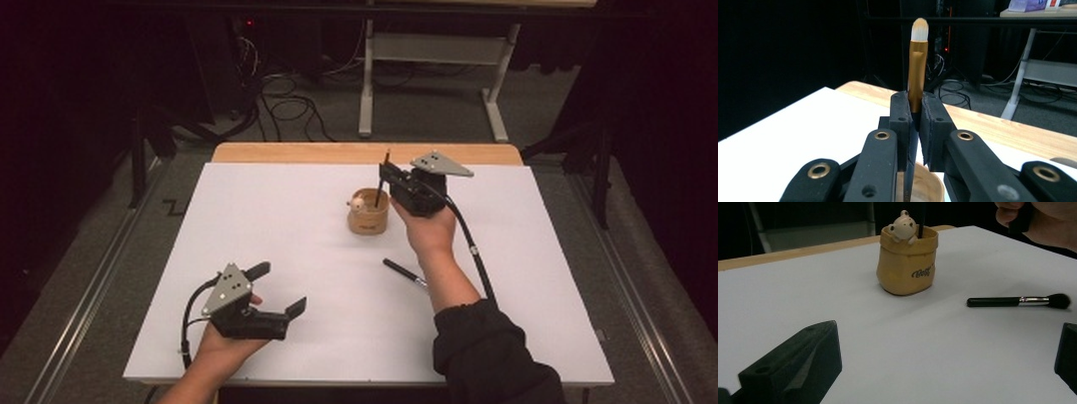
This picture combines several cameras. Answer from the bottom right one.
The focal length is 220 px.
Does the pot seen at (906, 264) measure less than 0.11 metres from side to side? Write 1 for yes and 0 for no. 1
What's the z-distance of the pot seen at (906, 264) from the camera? 27.8 centimetres.
